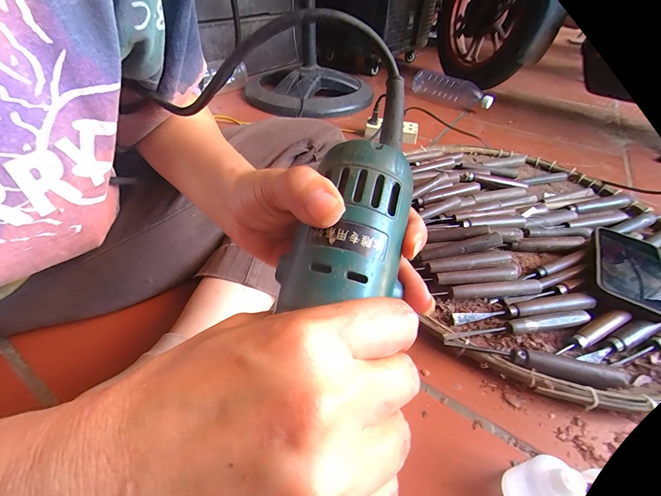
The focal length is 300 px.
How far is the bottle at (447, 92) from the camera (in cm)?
96.1
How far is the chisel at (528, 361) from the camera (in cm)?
30.5
